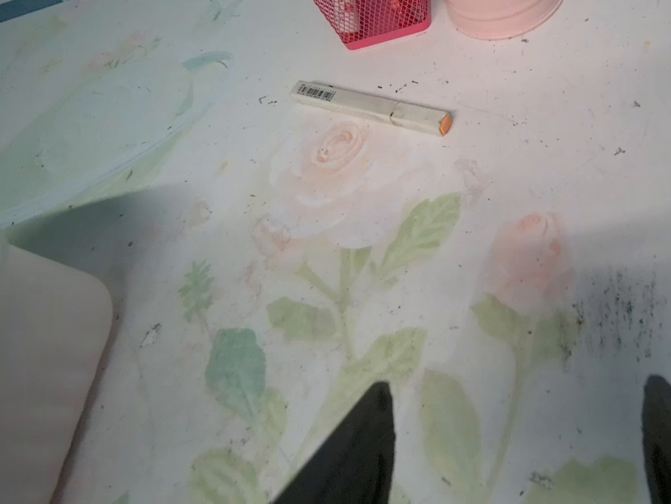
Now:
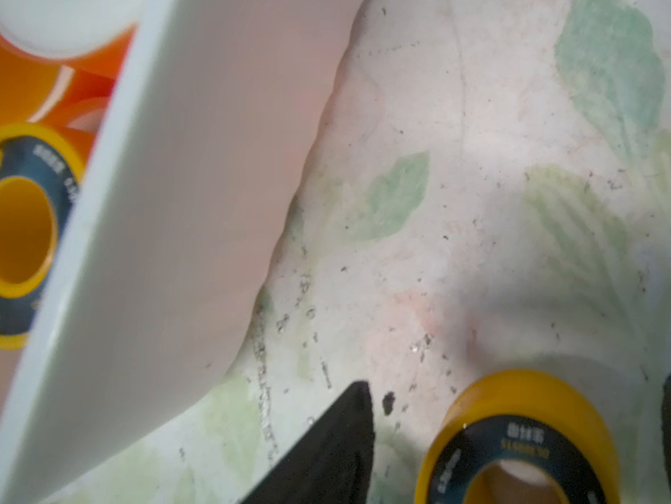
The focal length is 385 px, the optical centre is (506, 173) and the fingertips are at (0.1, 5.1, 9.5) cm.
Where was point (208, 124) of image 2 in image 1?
out of view
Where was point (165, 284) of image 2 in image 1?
out of view
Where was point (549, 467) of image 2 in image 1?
out of view
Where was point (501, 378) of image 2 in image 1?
out of view
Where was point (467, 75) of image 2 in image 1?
[154, 420]
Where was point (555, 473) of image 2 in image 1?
out of view
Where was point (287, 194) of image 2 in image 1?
out of view
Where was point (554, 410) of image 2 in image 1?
out of view
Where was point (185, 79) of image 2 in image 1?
out of view
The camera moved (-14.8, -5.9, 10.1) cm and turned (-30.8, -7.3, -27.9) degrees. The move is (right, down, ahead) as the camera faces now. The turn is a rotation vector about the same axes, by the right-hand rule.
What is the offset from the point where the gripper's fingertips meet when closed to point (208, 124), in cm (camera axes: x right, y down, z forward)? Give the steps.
Same point in image 1: out of view, so can't triangulate
Estimated depth ≈ 8.4 cm
Right of the camera = (x − centre x) × depth ÷ focal length = (208 − 506) × 8.4 ÷ 385 = -6.5 cm
Down from the camera = (y − centre y) × depth ÷ focal length = (124 − 173) × 8.4 ÷ 385 = -1.1 cm
From the fingertips = (right, down, depth) − fingertips = (-6.5, -1.1, 8.4) − (0.1, 5.1, 9.5) = (-6.6, -6.2, -1.1) cm
Between the fingers? no
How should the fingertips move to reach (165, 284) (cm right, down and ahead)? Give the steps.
Same point in image 1: out of view, so can't triangulate
Estimated depth ≈ 8.8 cm
Right of the camera ≈ -7.9 cm
Down from the camera ≈ 2.4 cm
From the fingertips = (right, down, depth) − fingertips = (-7.9, 2.4, 8.8) − (0.1, 5.1, 9.5) = (-8.0, -2.7, -0.7) cm
Between the fingers? no
